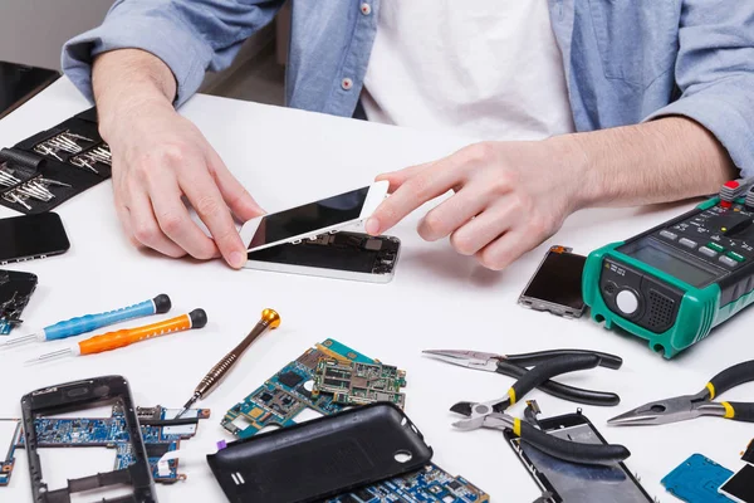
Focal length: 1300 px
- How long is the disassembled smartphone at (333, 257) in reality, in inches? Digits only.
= 5.2
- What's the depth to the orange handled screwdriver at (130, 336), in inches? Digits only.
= 40.9
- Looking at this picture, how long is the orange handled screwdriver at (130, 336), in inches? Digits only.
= 5.9
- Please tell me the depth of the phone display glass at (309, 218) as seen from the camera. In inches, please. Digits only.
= 44.3
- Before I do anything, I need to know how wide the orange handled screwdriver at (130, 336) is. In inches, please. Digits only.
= 0.5
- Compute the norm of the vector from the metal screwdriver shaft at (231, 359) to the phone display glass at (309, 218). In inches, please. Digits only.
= 6.4
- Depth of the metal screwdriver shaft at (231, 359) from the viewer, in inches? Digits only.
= 40.3
